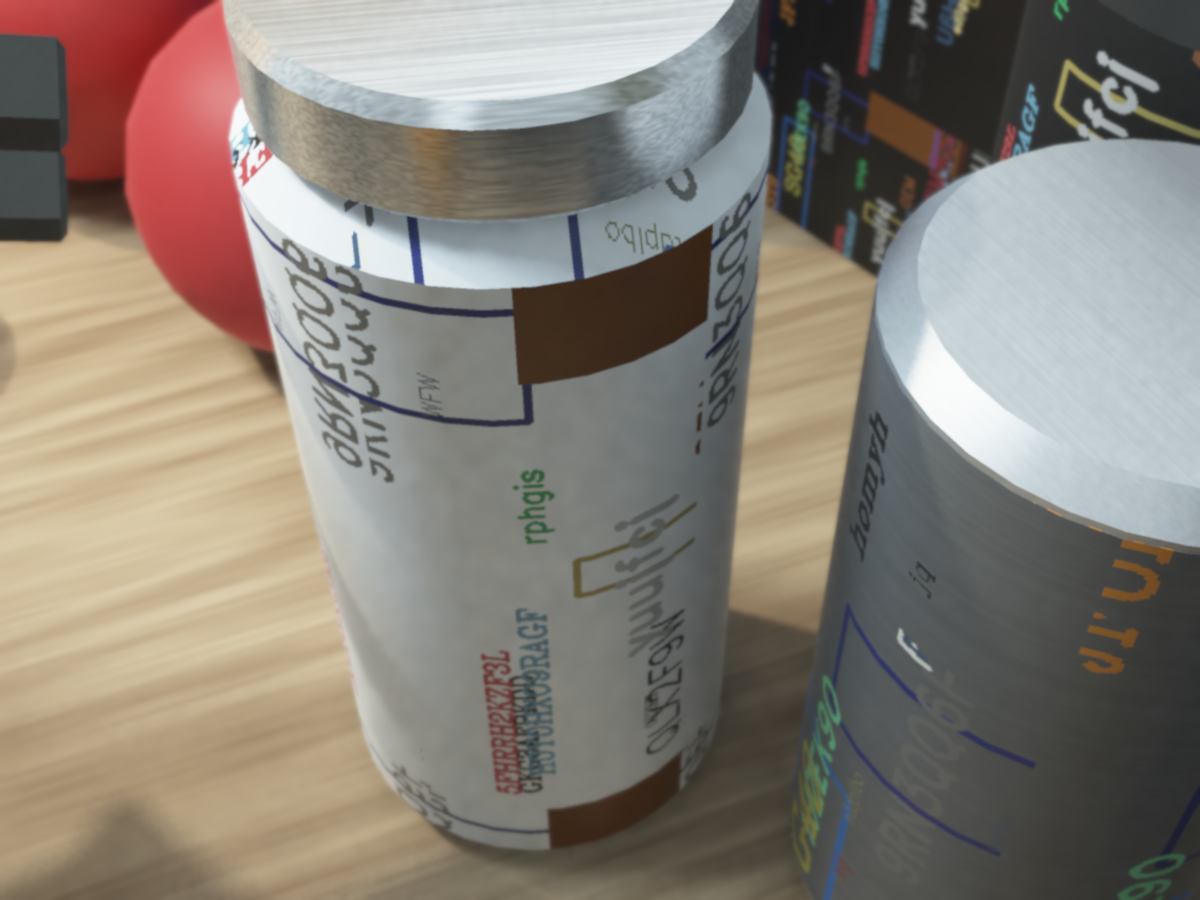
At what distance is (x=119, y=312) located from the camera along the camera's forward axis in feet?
1.130

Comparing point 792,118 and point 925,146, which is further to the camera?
point 792,118

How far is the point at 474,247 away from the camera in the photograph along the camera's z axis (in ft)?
0.507

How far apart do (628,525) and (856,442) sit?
0.102 feet

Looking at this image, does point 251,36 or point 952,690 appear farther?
point 952,690

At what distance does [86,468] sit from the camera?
1.019 feet

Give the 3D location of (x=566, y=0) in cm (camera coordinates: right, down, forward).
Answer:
(-0.4, -4.8, 15.6)

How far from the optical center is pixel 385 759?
0.244 m

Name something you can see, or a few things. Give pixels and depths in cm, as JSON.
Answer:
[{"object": "jar", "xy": [515, 376], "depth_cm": 16.4}]

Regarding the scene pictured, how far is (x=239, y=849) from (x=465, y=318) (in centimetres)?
13.2

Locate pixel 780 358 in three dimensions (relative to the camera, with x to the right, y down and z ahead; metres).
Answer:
(0.041, -0.021, 0.332)

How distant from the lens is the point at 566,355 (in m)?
0.163

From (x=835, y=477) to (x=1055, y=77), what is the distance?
115mm

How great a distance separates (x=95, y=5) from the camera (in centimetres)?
32.6

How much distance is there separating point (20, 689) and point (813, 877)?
14.8 cm

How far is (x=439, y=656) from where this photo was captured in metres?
0.206

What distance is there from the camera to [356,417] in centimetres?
17.6

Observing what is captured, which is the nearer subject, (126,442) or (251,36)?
(251,36)
